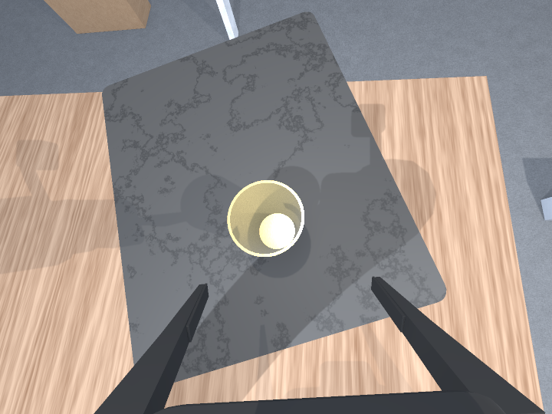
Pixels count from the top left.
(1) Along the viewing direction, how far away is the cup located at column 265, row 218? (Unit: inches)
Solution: 13.8
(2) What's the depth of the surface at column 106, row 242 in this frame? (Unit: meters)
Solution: 0.382
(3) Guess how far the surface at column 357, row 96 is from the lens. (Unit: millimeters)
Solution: 386
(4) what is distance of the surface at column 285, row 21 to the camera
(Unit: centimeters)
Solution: 44.4
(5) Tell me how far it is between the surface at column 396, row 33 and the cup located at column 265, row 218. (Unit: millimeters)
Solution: 1595
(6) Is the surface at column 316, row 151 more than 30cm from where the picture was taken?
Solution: Yes.
